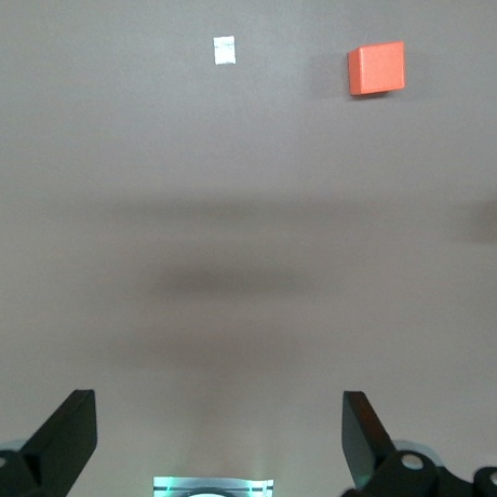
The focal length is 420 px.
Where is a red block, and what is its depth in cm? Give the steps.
Pixel: (376, 65)
Endpoints: (349, 71), (404, 64)
Size in pixels = sqrt((404 - 349)^2 + (71 - 64)^2) = 55 px
Real size: about 6.2 cm
Depth = focal length * real size / size in pixels = 420 * 6.2 / 55 = 47.3 cm
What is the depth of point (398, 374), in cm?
63.4
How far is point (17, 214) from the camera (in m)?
0.547
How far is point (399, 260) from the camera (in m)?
0.580
